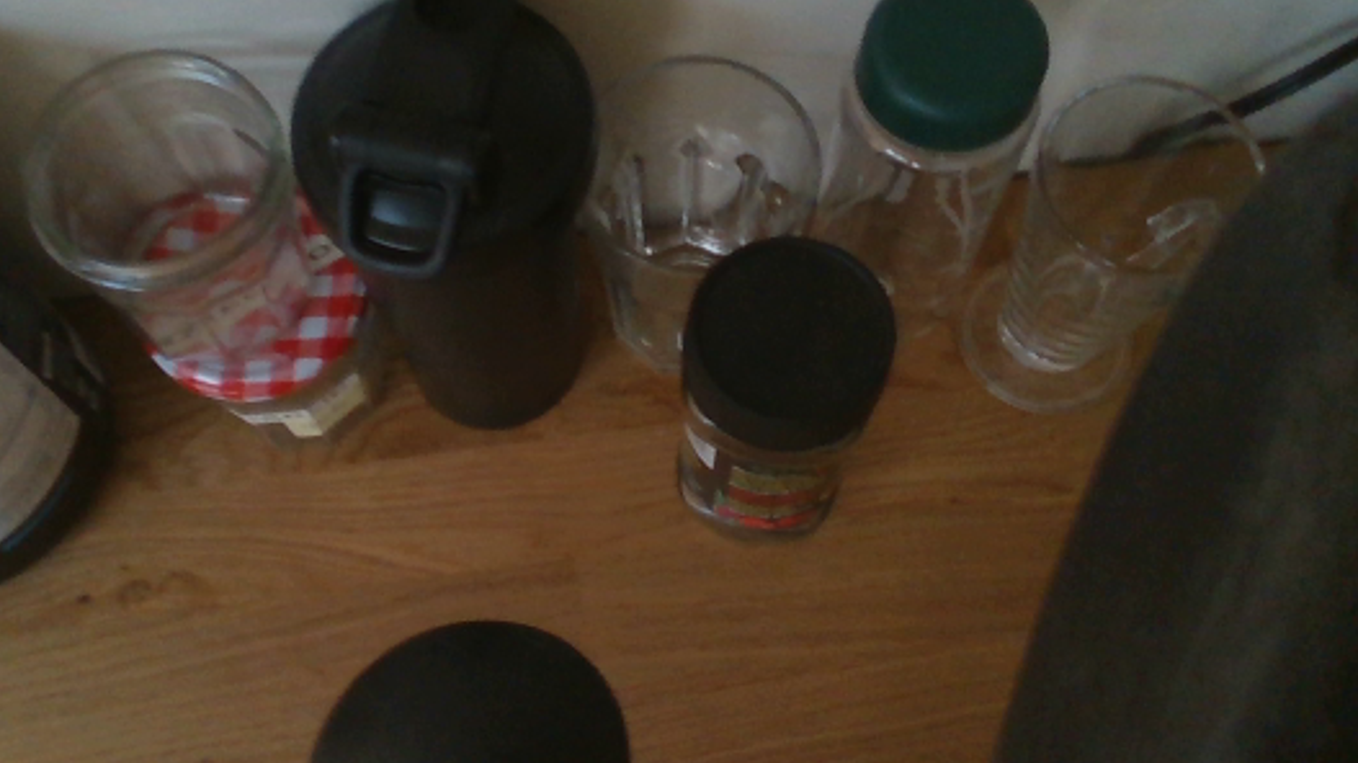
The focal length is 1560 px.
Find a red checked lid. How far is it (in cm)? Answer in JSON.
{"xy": [274, 369], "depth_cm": 55.3}
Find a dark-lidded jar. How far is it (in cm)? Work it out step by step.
Pixel: (789, 331)
Endpoints: (683, 361), (869, 414)
Size in the image = √((869 - 683)² + (414 - 361)²) = 193 px
Actual size ≈ 5.9 cm
Depth = focal length · actual size / size in the image = 1560 · 5.9 / 193 = 47.7 cm
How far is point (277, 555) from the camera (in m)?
0.623
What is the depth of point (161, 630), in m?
0.612
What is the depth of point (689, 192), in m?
0.631
